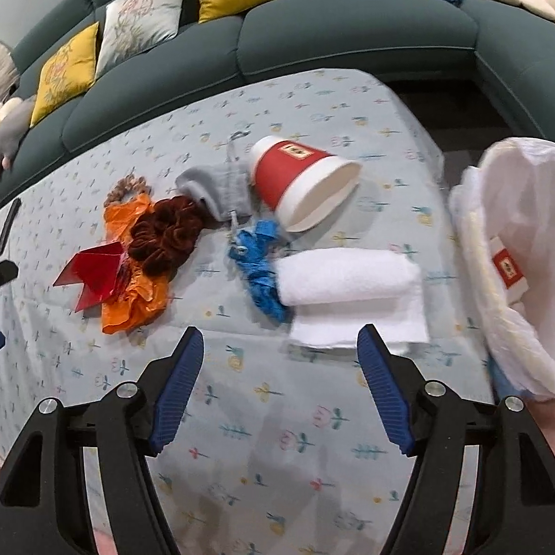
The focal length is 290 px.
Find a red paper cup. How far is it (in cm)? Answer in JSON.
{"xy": [303, 181], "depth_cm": 22.0}
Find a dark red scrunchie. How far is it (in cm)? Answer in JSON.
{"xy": [164, 234], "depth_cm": 24.9}
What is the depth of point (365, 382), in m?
0.184
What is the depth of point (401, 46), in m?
0.573
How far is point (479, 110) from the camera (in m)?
0.797
